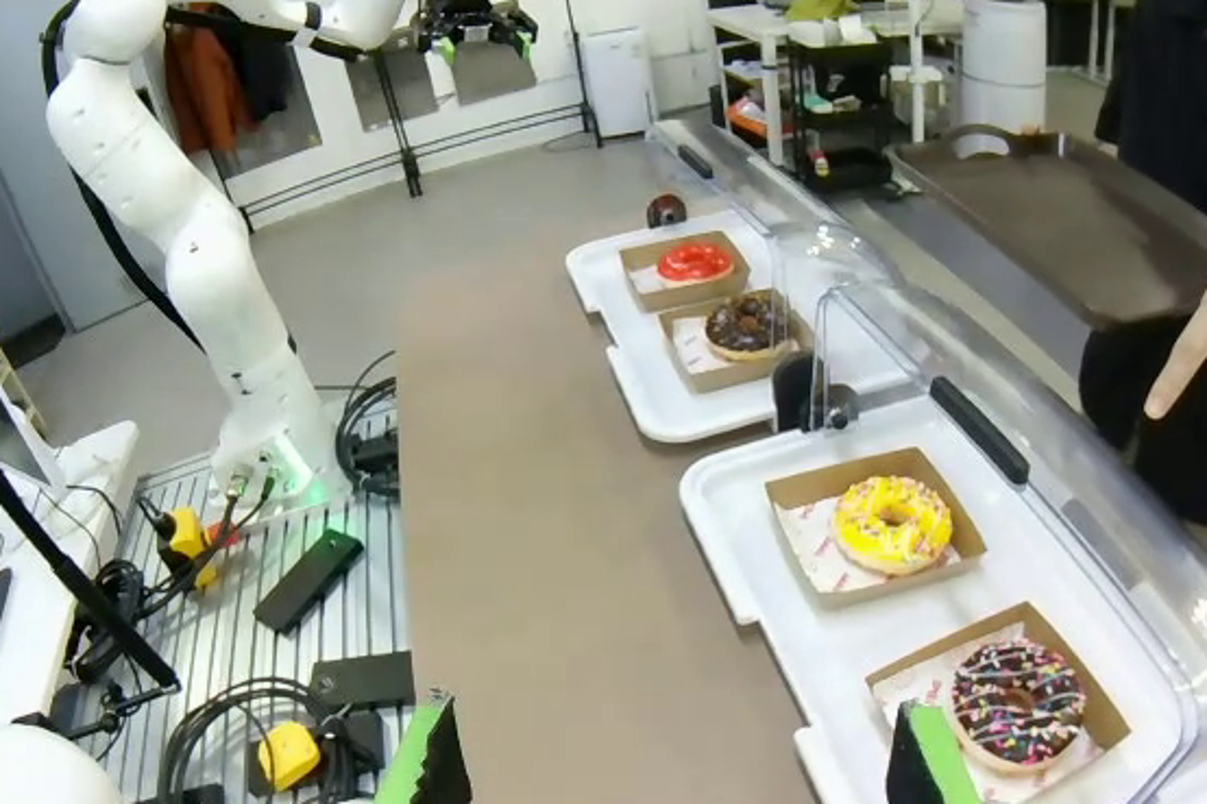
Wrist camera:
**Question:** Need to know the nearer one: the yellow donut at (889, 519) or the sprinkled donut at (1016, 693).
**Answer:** the sprinkled donut

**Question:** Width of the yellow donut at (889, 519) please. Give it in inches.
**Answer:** approximately 3.7 in

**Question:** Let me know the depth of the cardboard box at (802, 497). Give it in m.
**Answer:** approximately 0.658 m

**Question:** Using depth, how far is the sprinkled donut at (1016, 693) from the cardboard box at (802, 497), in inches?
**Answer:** approximately 9.9 in

